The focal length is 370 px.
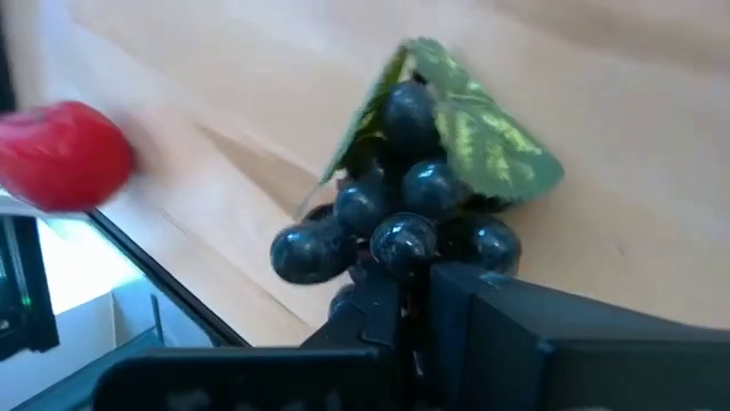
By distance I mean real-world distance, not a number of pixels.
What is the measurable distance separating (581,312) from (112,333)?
3091 millimetres

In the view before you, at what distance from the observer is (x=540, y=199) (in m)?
0.120

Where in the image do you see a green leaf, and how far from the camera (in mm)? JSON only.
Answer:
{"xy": [479, 131], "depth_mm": 107}

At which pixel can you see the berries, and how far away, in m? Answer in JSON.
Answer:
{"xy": [399, 244], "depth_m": 0.091}

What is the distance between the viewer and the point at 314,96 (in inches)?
6.08

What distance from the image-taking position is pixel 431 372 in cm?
8.1

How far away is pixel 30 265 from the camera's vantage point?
0.396 m

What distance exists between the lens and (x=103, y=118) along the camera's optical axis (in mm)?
220

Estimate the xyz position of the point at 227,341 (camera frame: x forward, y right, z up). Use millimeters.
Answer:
(245, -96, -90)

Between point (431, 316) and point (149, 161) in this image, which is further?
point (149, 161)

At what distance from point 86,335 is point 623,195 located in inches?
118.35

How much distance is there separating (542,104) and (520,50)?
0.057 feet

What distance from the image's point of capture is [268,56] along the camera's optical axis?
161 mm

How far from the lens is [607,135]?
0.106 meters

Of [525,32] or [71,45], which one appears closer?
[525,32]

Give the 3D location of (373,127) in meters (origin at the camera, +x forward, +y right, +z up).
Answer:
(0.116, 0.001, 0.025)

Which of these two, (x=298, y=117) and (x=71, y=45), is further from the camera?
(x=71, y=45)

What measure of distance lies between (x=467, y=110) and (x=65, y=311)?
295.3 cm

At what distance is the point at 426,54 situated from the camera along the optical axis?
0.390 ft
